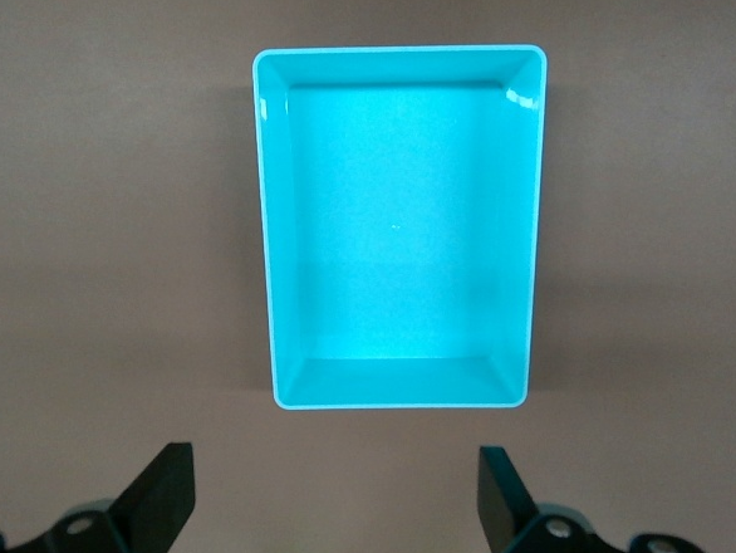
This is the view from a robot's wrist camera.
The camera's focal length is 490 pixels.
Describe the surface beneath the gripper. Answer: It is a plain, smooth, brownish-grey surface.
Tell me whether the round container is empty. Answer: It's empty, but rectangular, not round.
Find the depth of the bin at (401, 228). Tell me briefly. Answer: From where the picture was taken, the bin at (401, 228) is about 480 millimeters away.
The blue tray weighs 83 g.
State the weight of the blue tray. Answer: 83 g
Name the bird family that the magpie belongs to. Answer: The crow family (Corvidae)
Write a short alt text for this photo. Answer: Empty bright blue tray below a robot gripper
